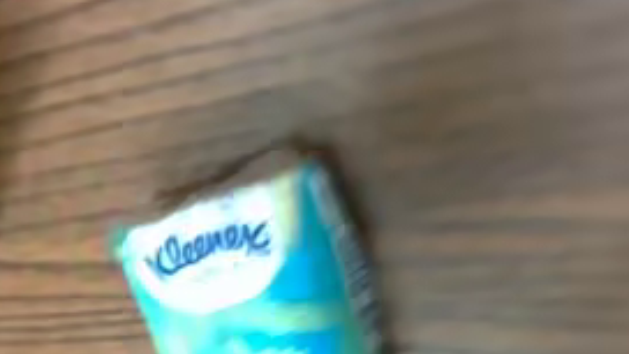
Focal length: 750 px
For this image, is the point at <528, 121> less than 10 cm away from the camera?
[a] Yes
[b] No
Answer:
[b] No
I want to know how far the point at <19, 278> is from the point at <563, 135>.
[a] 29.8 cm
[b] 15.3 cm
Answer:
[b] 15.3 cm
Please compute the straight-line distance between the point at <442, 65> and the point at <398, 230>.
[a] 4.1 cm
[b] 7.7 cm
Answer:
[a] 4.1 cm
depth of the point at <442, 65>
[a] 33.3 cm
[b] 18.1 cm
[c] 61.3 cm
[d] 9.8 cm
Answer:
[b] 18.1 cm
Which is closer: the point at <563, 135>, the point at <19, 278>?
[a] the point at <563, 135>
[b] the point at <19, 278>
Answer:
[a] the point at <563, 135>
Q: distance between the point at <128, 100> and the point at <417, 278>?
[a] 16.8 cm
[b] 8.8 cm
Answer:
[b] 8.8 cm
